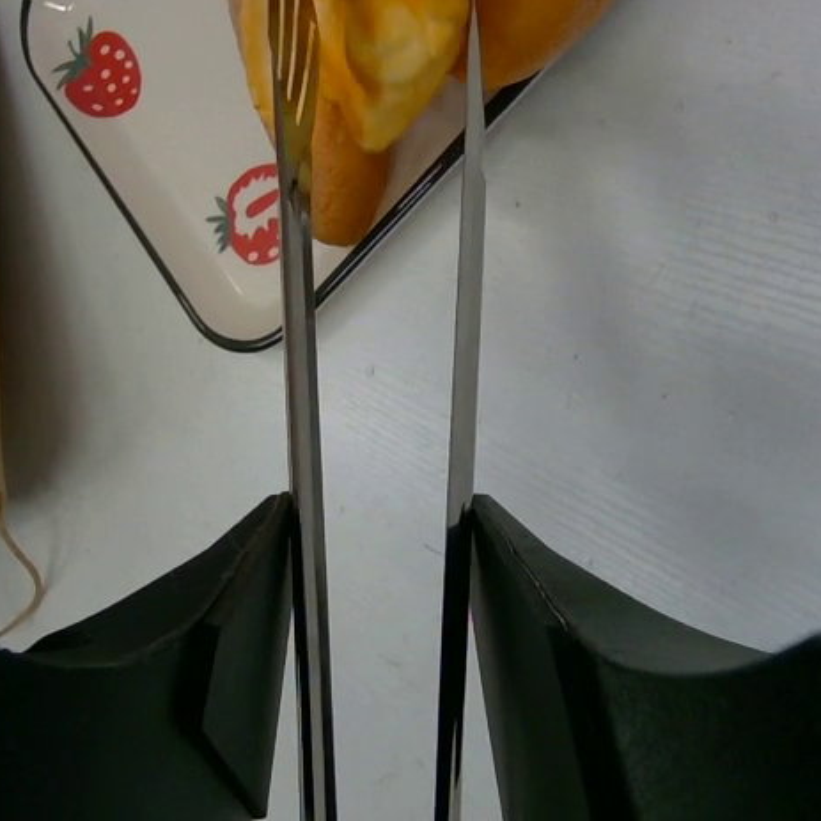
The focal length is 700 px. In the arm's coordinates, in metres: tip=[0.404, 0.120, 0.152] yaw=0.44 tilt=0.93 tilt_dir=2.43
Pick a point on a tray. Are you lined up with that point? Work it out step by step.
Tray: pixel (167, 128)
Spot straight below the gripper: (557, 436)
Offset right in the picture ≈ -0.198 m
Offset up in the picture ≈ 0.147 m
Picture right, in the arm's axes = (cos(yaw), sin(yaw)) = (cos(0.44), sin(0.44)) = (0.905, 0.426)
Picture up, in the arm's axes = (-sin(yaw), cos(yaw)) = (-0.426, 0.905)
Move = offset right × picture right + offset up × picture up = -0.198 × (0.905, 0.426) + 0.147 × (-0.426, 0.905) = (-0.242, 0.049) m
New position = tip + move = (0.404, 0.120) + (-0.242, 0.049) = (0.162, 0.169) m
Length of the move = √((-0.242)² + 0.049²) = 0.247 m
Lined up (within 0.02 m)? 0.247 ≥ 0.02, so no
